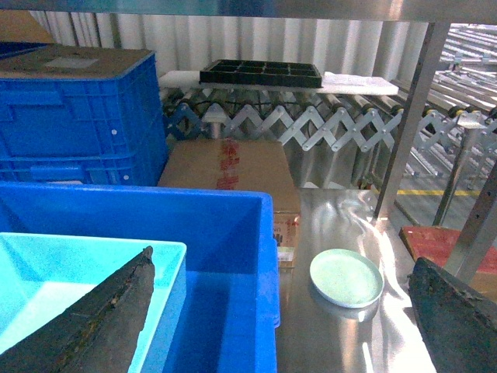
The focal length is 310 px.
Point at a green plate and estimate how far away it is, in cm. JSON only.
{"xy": [345, 277], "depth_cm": 80.9}
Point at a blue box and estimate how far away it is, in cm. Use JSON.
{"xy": [228, 322], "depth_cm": 49.8}
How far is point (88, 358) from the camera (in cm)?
6.8
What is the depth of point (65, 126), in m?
0.623
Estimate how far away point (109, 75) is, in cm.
64.7
